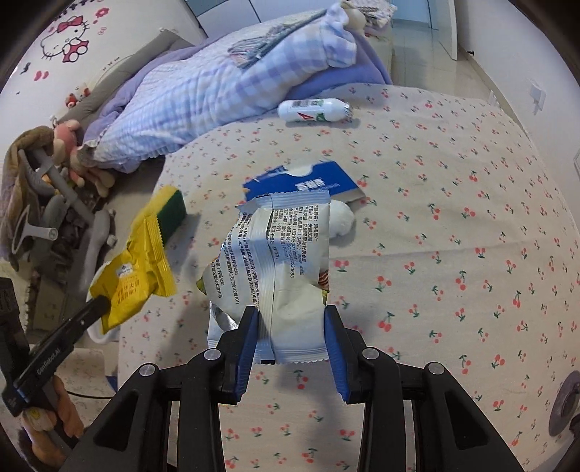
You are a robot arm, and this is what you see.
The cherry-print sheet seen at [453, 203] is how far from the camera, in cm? 19.5
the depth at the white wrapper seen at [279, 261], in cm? 11.5
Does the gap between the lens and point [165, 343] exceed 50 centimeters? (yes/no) no
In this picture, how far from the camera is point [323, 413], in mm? 158
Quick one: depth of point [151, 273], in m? 0.162
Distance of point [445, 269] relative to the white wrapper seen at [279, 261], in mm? 164
